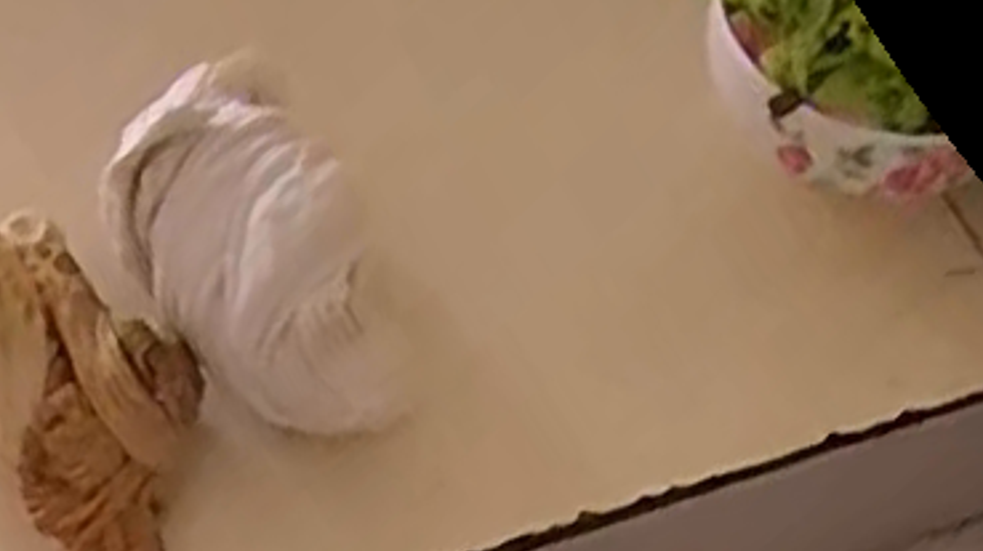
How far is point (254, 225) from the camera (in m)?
0.480
